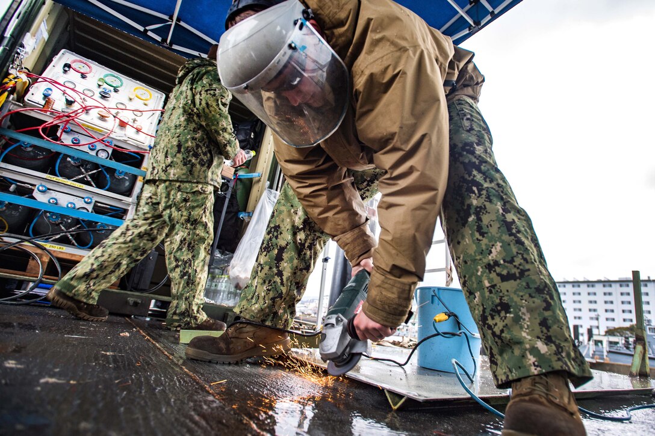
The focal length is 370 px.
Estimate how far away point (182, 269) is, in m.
1.716
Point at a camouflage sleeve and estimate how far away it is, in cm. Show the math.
Pixel: (216, 112)
Opposite edges: (205, 73), (229, 158)
Size in pixels = √((229 − 205)² + (158 − 73)²) = 88 px
True size ≈ 41.6 cm
Distance = focal length × true size ÷ size in pixels = 370 × 41.6 ÷ 88 = 174.9 cm
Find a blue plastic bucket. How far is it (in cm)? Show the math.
Pixel: (439, 344)
Opposite edges: (436, 287), (454, 371)
Size in pixels = √((454 − 436)² + (371 − 287)²) = 86 px
True size ≈ 34.3 cm
Distance = focal length × true size ÷ size in pixels = 370 × 34.3 ÷ 86 = 147.6 cm
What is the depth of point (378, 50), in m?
0.816
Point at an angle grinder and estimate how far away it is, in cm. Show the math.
Pixel: (343, 327)
Opposite edges: (334, 374), (362, 270)
Size in pixels = √((362 − 334)² + (374 − 270)²) = 108 px
True size ≈ 28.6 cm
Distance = focal length × true size ÷ size in pixels = 370 × 28.6 ÷ 108 = 98.0 cm
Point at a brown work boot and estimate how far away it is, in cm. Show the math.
Pixel: (238, 344)
Opposite edges: (185, 352), (289, 339)
Size in pixels = √((289 − 185)² + (352 − 339)²) = 105 px
True size ≈ 33.5 cm
Distance = focal length × true size ÷ size in pixels = 370 × 33.5 ÷ 105 = 118.0 cm
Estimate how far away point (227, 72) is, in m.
0.903
